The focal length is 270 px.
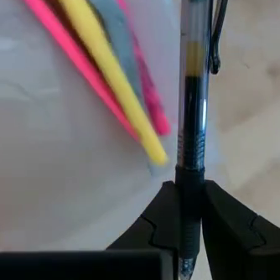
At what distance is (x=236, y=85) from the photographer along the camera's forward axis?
0.684 feet

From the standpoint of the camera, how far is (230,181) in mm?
209

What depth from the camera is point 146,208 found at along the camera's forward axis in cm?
8.0

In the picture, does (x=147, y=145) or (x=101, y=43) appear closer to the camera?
(x=101, y=43)

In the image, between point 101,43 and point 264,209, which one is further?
point 264,209

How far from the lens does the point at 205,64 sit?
7.7cm

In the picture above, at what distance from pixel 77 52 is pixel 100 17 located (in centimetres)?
2.2

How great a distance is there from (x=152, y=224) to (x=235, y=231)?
0.02 meters

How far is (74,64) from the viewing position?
149mm

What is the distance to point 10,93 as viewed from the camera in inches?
5.38

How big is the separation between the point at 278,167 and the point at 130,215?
0.15m

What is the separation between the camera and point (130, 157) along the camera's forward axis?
0.552 ft

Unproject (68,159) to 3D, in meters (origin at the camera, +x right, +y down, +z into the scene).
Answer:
(-0.039, 0.011, 0.151)

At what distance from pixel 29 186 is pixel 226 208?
0.342ft

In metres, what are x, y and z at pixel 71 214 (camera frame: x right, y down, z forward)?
(-0.038, 0.041, 0.153)

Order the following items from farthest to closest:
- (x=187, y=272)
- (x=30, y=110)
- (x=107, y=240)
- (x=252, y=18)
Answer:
(x=252, y=18) > (x=107, y=240) > (x=30, y=110) > (x=187, y=272)

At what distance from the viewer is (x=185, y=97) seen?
0.267ft

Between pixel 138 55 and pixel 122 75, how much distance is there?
0.02 meters

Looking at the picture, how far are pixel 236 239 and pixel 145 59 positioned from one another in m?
0.13

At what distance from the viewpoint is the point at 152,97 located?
17.0 cm

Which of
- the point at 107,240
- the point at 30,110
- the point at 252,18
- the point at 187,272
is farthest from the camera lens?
the point at 252,18

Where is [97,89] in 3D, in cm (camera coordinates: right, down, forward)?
(-2.3, -2.8, 15.1)

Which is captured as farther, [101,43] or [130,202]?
[130,202]
